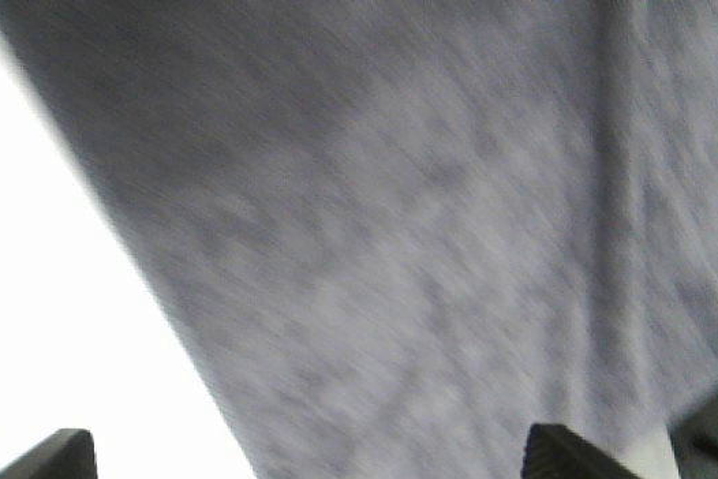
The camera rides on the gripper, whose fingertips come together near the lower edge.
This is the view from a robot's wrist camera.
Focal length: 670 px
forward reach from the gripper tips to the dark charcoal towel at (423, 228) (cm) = 14.9
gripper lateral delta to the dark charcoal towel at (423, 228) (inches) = 1.8 right
